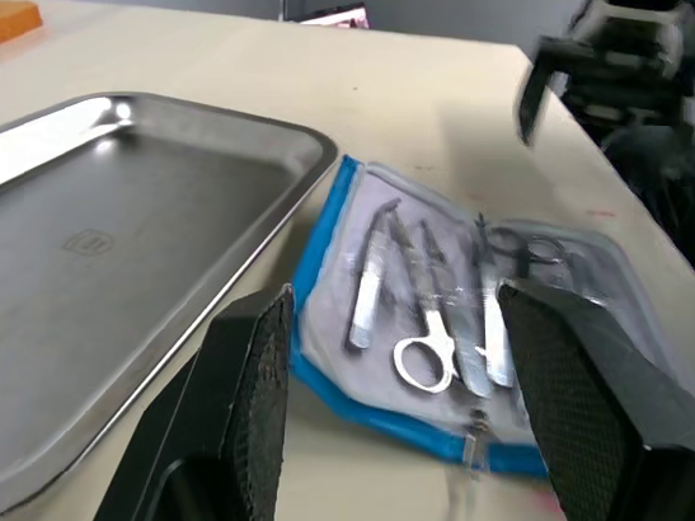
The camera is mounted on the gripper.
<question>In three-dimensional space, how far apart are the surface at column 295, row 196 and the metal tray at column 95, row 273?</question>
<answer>11.4 cm.</answer>
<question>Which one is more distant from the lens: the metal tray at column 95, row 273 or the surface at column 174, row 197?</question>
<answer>The surface at column 174, row 197.</answer>
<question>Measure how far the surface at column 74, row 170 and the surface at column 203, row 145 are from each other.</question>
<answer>9.3 cm.</answer>
